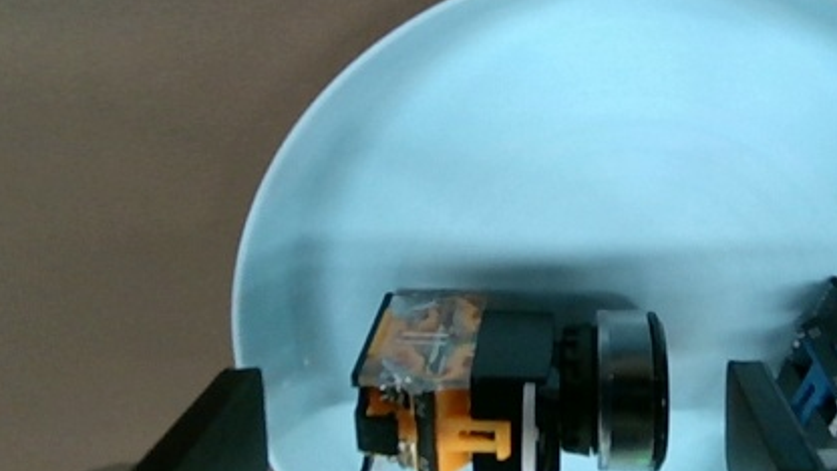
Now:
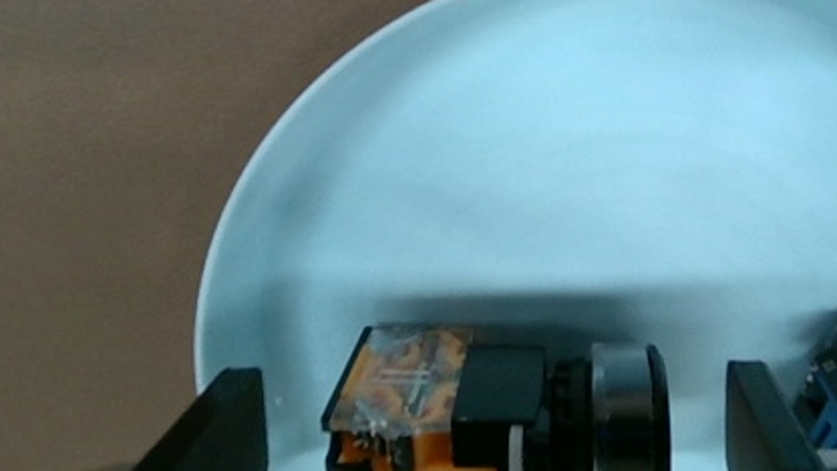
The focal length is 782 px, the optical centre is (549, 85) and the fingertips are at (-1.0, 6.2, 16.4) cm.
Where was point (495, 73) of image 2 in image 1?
[511, 61]
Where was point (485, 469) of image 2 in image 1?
[500, 422]
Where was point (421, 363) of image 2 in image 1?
[440, 326]
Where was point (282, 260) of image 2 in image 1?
[313, 229]
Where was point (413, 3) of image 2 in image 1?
out of view
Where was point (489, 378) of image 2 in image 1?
[503, 341]
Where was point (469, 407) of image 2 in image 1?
[486, 366]
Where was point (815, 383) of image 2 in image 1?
[801, 348]
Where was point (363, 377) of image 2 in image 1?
[387, 338]
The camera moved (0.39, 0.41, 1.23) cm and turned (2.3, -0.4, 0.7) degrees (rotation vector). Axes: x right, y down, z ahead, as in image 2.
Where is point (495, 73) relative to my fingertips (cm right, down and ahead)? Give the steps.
Match in image 1: (511, 61)
Lens distortion: small
With the camera's turn undone = (511, 61) rotated by (-2.3, 0.4, -0.7) degrees = (516, 93)
Parallax in x = 516 - 495 = 21 px
Pixels from centre = 516 - 549 = -33 px
Depth = (focal length * move right - pixels from centre * move ahead) / parallax = (782 * 0.39 - (-33) * 1.23) / 21 = (304.98 - (-40.59)) / 21 = 345.57 / 21 = 16.5 cm
Right of the camera = (x - centre x) * depth / focal length = (495 - 549) * 16.5 / 782 = -1.1 cm
Down from the camera = (y - centre y) * depth / focal length = (73 - 85) * 16.5 / 782 = -0.3 cm
Offset = (right, down, depth) - fingertips = (-1.1, -0.3, 16.5) - (-1.0, 6.2, 16.4) = (-0.1, -6.5, 0.1) cm
If I closed now, would that point be between the fingertips? no
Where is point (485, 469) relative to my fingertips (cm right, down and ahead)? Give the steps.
Match in image 1: (500, 422)
Lens distortion: small
With the camera's turn undone = (500, 422) rotated by (-2.3, 0.4, -0.7) degrees = (509, 460)
Parallax in x = 509 - 485 = 24 px
Pixels from centre = 509 - 549 = -40 px
Depth = (focal length * move right - pixels from centre * move ahead) / parallax = (782 * 0.39 - (-40) * 1.23) / 24 = (304.98 - (-49.2)) / 24 = 354.18 / 24 = 14.8 cm
Right of the camera = (x - centre x) * depth / focal length = (485 - 549) * 14.8 / 782 = -1.2 cm
Down from the camera = (y - centre y) * depth / focal length = (469 - 85) * 14.8 / 782 = 7.3 cm
Offset = (right, down, depth) - fingertips = (-1.2, 7.3, 14.8) - (-1.0, 6.2, 16.4) = (-0.2, 1.1, -1.6) cm
If I closed now, would that point be between the fingertips? yes
